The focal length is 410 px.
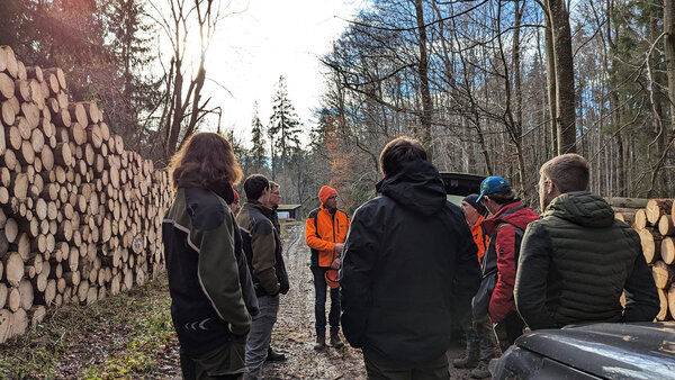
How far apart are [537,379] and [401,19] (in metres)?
6.79

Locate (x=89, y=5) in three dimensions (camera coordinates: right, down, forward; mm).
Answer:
(-5005, -3734, 8305)

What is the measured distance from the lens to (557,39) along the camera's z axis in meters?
5.44

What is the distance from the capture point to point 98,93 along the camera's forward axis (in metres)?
11.5

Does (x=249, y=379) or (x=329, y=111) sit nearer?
(x=249, y=379)

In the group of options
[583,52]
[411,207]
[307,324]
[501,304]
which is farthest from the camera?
[583,52]

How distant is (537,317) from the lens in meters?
2.22

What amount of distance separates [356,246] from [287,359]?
3256 millimetres

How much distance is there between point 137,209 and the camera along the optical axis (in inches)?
319

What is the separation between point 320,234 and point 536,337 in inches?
139

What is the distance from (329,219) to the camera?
5180mm

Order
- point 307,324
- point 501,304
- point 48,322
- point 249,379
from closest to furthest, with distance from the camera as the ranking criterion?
point 501,304, point 249,379, point 48,322, point 307,324

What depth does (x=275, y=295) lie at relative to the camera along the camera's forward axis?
12.7ft

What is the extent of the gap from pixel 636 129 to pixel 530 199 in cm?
1028

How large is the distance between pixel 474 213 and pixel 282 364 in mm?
2749

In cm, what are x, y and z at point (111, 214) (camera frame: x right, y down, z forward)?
(-381, 41, 695)

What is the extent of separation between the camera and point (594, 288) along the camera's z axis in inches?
83.7

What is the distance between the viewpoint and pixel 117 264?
22.6ft

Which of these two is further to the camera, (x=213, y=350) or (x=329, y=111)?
(x=329, y=111)

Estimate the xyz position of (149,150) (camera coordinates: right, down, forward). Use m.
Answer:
(-6.72, -1.42, 14.68)

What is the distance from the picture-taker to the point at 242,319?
2.29m

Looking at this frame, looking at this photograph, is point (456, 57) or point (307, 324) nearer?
point (307, 324)

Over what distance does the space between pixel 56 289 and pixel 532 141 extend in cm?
2448
